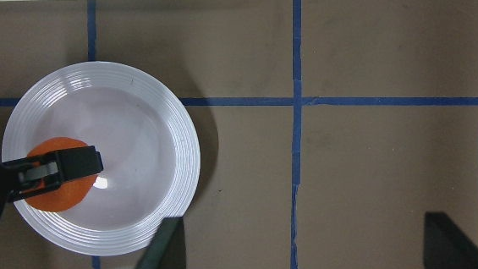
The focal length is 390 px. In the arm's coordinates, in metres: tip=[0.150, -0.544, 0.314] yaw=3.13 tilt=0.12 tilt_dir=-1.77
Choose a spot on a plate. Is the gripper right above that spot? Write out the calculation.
Plate: pixel (113, 107)
Where the gripper would land: (278, 130)
Offset right in the image ~ -0.191 m
Offset up in the image ~ 0.035 m
Image right, in the arm's axes = (cos(yaw), sin(yaw)) = (cos(3.13), sin(3.13)) = (-1.000, 0.012)
Image up, in the arm's axes = (-sin(yaw), cos(yaw)) = (-0.012, -1.000)
Move = offset right * image right + offset up * image up = -0.191 * (-1.000, 0.012) + 0.035 * (-0.012, -1.000) = (0.191, -0.037) m
Goal = tip + move = (0.150, -0.544) + (0.191, -0.037) = (0.341, -0.581) m
Distance to move = sqrt(0.191**2 + (-0.037)**2) = 0.195 m
Lined up (within 0.02 m)? 0.195 >= 0.02, so no
